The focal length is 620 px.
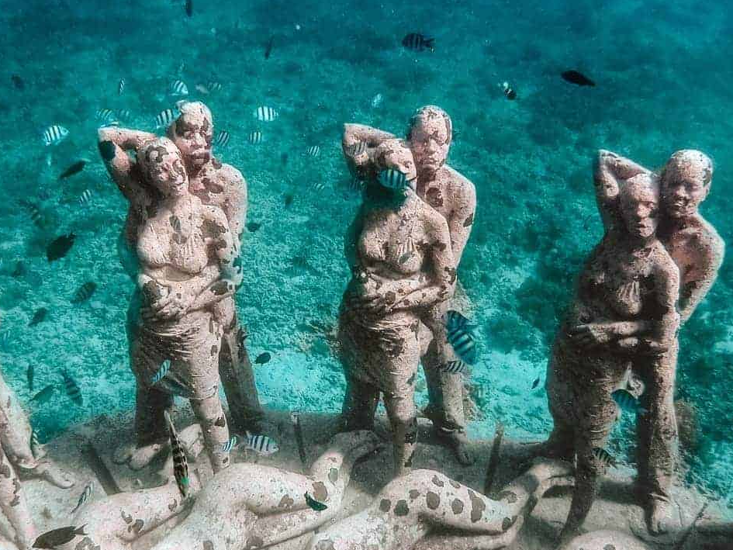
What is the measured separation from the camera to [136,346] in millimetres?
4965

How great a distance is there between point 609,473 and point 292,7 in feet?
66.9

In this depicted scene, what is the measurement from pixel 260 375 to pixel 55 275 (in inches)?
162

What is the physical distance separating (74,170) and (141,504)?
13.3 feet

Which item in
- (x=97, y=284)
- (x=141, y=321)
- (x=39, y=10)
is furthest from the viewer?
(x=39, y=10)

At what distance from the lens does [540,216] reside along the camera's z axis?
37.9ft

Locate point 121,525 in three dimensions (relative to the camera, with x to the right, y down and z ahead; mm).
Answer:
(-1885, 1924, 4571)

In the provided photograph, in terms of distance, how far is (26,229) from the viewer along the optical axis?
10.9 m

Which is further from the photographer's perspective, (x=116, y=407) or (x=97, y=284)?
(x=97, y=284)

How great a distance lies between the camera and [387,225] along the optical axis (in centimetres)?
473

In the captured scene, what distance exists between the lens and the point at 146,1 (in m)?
22.2

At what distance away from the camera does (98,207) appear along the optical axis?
37.8ft

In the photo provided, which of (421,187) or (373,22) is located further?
(373,22)

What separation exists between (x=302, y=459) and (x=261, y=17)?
1890 cm

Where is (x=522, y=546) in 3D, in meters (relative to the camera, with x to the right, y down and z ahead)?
(1.24, 2.18, 4.89)

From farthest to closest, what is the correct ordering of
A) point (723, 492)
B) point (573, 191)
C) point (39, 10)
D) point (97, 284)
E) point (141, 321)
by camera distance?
point (39, 10)
point (573, 191)
point (97, 284)
point (723, 492)
point (141, 321)

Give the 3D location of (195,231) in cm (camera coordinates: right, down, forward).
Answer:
(-130, -32, 471)

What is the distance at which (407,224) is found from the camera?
15.5 ft

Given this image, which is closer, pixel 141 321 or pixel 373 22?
pixel 141 321

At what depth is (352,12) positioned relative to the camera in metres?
22.0

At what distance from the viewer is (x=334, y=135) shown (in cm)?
1390

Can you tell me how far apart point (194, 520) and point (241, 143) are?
1013 centimetres

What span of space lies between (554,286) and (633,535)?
524 cm
